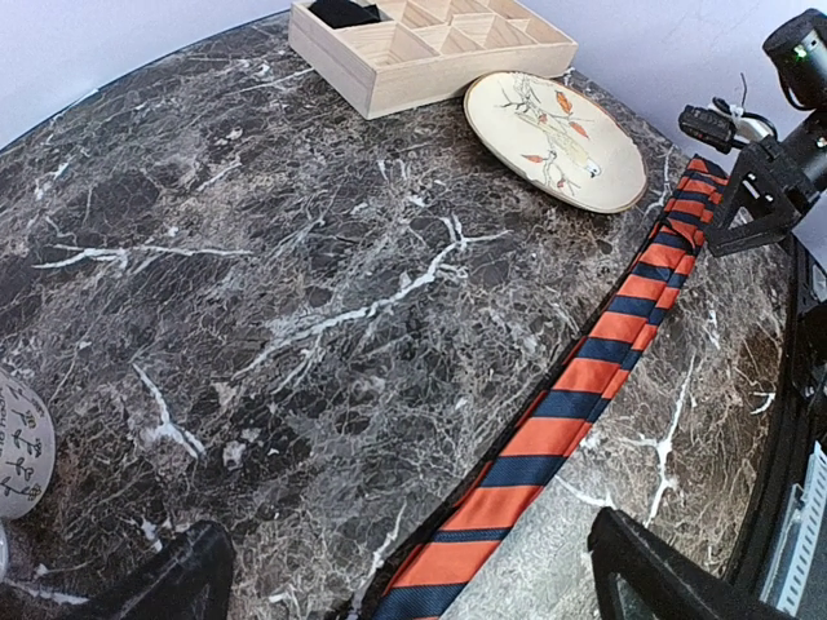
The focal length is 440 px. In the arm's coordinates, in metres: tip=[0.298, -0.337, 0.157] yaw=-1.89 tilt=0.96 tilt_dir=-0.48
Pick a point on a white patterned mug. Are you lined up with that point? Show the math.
White patterned mug: pixel (27, 432)
Where the gripper would land if lowered straight down: (352, 544)
Gap right in the image: about -0.177 m
Gap up in the image: about 0.032 m
Image right, in the arm's axes = (cos(yaw), sin(yaw)) = (cos(-1.89), sin(-1.89)) = (-0.314, -0.949)
Image up, in the arm's axes = (-sin(yaw), cos(yaw)) = (0.949, -0.314)
Move = gap right * image right + gap up * image up = -0.177 * (-0.314, -0.949) + 0.032 * (0.949, -0.314) = (0.086, 0.158) m
New position = tip + move = (0.298, -0.337) + (0.086, 0.158) = (0.384, -0.179) m
Length of the move = sqrt(0.086^2 + 0.158^2) = 0.180 m
Lined up (within 0.02 m)? 0.180 >= 0.02, so no
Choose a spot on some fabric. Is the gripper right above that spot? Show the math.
Fabric: pixel (556, 423)
Where the gripper would land if lowered straight down: (352, 544)
Gap right in the image: about 0.126 m
Gap up in the image: about 0.070 m
Image right, in the arm's axes = (cos(yaw), sin(yaw)) = (cos(-1.89), sin(-1.89)) = (-0.314, -0.949)
Image up, in the arm's axes = (-sin(yaw), cos(yaw)) = (0.949, -0.314)
Move = gap right * image right + gap up * image up = 0.126 * (-0.314, -0.949) + 0.070 * (0.949, -0.314) = (0.027, -0.142) m
New position = tip + move = (0.298, -0.337) + (0.027, -0.142) = (0.325, -0.479) m
Length of the move = sqrt(0.027^2 + (-0.142)^2) = 0.145 m
Lined up (within 0.02 m)? 0.145 >= 0.02, so no
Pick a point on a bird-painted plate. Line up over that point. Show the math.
Bird-painted plate: pixel (547, 132)
Where the gripper would land if lowered straight down: (352, 544)
Gap right in the image: about 0.175 m
Gap up in the image: about 0.357 m
Image right, in the arm's axes = (cos(yaw), sin(yaw)) = (cos(-1.89), sin(-1.89)) = (-0.314, -0.949)
Image up, in the arm's axes = (-sin(yaw), cos(yaw)) = (0.949, -0.314)
Move = gap right * image right + gap up * image up = 0.175 * (-0.314, -0.949) + 0.357 * (0.949, -0.314) = (0.284, -0.278) m
New position = tip + move = (0.298, -0.337) + (0.284, -0.278) = (0.582, -0.615) m
Length of the move = sqrt(0.284^2 + (-0.278)^2) = 0.397 m
Lined up already (within 0.02 m)? 0.397 >= 0.02, so no
